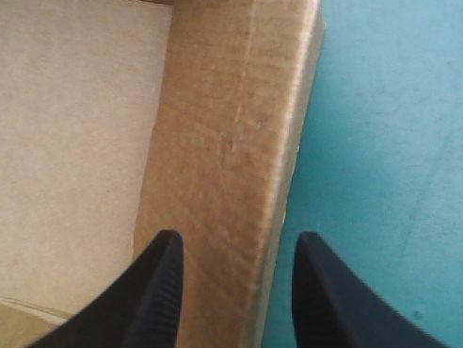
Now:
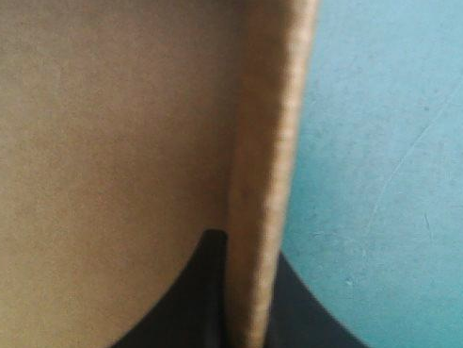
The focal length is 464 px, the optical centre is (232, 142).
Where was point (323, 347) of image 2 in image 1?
on the gripper
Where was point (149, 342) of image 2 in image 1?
on the gripper
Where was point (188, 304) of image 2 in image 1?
on the gripper
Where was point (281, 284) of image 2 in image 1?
on the gripper
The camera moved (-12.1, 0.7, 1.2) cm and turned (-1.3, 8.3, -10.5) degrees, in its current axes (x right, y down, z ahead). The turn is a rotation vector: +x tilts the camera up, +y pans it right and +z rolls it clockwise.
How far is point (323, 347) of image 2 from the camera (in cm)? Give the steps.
In image 1: it moves with the camera, so can't triangulate
Depth: about 7.0 cm
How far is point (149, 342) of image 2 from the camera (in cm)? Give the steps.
In image 1: it moves with the camera, so can't triangulate
Depth: about 7.1 cm
